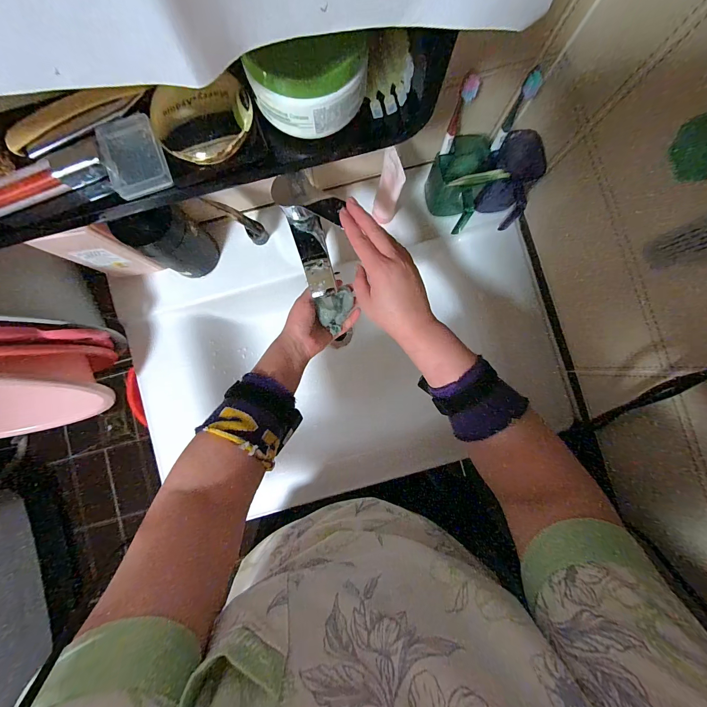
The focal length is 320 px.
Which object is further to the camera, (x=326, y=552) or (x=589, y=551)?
(x=326, y=552)

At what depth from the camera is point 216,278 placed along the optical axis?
54.3 cm

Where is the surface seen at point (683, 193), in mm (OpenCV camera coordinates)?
(309, -150, 298)

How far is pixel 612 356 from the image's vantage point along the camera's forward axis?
43.4 cm

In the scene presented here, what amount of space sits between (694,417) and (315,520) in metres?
0.453

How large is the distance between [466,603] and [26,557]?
1674 millimetres

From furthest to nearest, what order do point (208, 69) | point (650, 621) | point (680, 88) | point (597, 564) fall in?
point (680, 88), point (597, 564), point (650, 621), point (208, 69)

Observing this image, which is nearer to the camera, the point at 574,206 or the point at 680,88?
the point at 680,88

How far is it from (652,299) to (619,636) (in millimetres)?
331

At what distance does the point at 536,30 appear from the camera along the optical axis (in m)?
0.347

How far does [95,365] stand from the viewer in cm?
51.4

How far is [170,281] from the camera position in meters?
0.521

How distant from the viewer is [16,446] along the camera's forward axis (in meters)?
1.342

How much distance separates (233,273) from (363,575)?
1.567 feet

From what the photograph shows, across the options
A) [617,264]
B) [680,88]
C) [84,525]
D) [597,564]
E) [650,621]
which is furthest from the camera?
[84,525]

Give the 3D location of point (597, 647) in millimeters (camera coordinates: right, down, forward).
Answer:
(156, 188, 206)

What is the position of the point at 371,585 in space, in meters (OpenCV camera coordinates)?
(0.015, 0.198, 0.273)

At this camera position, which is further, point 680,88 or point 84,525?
point 84,525

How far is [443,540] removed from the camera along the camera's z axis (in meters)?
0.403

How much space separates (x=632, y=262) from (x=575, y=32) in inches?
10.50

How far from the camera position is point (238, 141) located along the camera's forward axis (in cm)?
25.7

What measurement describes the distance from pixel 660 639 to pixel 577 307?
39.1cm

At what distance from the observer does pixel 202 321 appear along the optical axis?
556mm
